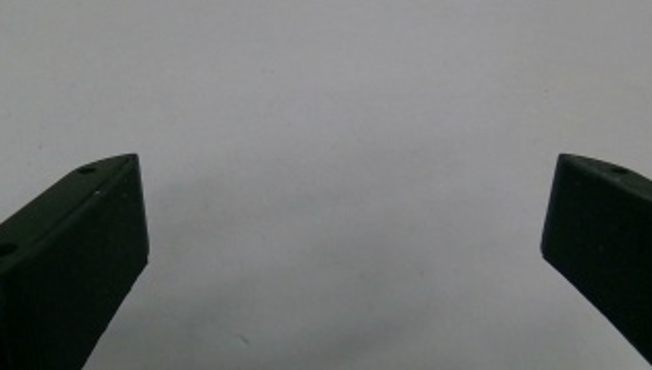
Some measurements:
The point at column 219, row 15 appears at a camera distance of 7 inches.
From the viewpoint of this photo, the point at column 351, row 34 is 7 inches away.
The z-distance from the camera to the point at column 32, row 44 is 6 inches.
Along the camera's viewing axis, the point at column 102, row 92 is 6 inches out.
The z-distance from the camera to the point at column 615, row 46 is 8 inches.
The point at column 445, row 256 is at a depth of 5 inches.
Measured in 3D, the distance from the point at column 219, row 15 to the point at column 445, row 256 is 5 inches.
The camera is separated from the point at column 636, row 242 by 3 inches.
